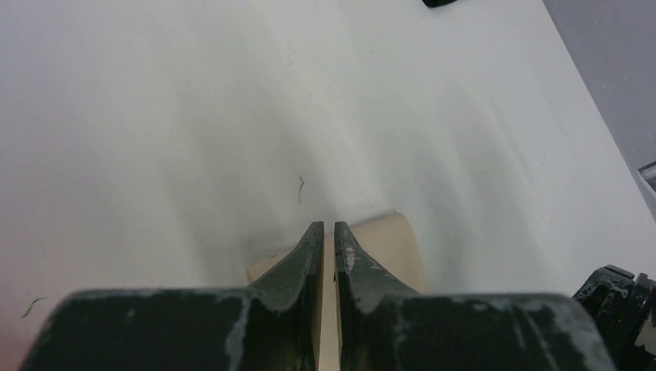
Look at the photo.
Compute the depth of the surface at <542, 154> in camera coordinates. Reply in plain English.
The range from the camera to the surface at <542, 154> is 306 mm.
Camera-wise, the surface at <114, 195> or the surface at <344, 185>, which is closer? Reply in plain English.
From the camera's viewpoint, the closer of the surface at <114, 195> and the surface at <344, 185> is the surface at <114, 195>.
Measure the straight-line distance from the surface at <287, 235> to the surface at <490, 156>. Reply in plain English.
The 3D distance between the surface at <287, 235> and the surface at <490, 156> comes to 185 mm.
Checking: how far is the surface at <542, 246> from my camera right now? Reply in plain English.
From the lens, the surface at <542, 246> is about 279 mm away.
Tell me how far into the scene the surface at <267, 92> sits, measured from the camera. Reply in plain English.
From the viewpoint of this photo, the surface at <267, 92> is 210 mm away.
